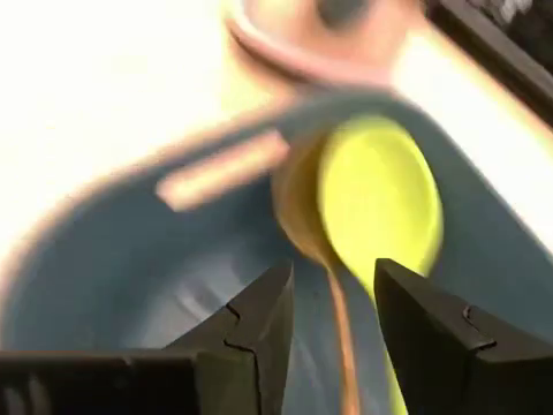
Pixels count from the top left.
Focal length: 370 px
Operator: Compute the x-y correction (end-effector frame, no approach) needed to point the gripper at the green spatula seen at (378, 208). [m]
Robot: 0.021 metres right; 0.005 metres up
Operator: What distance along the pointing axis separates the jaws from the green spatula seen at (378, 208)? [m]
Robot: 0.041 metres
